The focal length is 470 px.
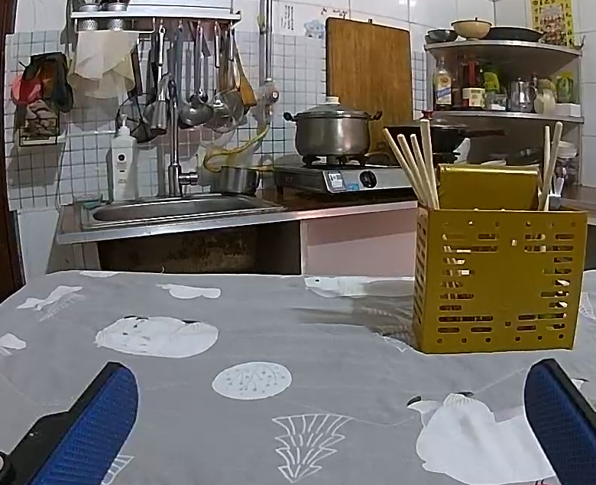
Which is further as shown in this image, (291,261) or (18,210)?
(18,210)

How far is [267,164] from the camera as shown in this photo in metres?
1.752

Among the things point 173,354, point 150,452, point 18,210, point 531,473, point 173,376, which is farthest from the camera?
point 18,210

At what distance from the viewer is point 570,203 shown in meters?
1.416

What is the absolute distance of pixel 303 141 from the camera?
4.932 ft

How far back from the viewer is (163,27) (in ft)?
4.753

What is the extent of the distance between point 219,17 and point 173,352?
1.427 m

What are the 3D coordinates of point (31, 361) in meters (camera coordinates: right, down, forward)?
(-0.237, 0.105, 0.362)

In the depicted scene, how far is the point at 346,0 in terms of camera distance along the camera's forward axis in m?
1.806

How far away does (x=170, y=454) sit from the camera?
26.4cm

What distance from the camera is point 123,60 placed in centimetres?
134.2

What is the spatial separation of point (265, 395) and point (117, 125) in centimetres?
139.4

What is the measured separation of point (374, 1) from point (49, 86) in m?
1.379

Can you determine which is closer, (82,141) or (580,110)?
(82,141)

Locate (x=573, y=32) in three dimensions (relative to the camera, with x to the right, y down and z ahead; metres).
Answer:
(1.296, -1.000, 1.807)

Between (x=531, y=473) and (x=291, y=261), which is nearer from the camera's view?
(x=531, y=473)

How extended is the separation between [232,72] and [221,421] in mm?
1502

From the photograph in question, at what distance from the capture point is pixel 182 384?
35.2cm

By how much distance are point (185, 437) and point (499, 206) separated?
0.358 meters

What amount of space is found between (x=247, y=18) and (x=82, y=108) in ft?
2.269

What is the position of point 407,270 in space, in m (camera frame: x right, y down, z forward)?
(0.355, 0.091, 1.506)

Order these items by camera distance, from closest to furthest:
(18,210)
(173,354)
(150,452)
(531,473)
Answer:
(531,473), (150,452), (173,354), (18,210)

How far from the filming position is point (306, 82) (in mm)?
1794
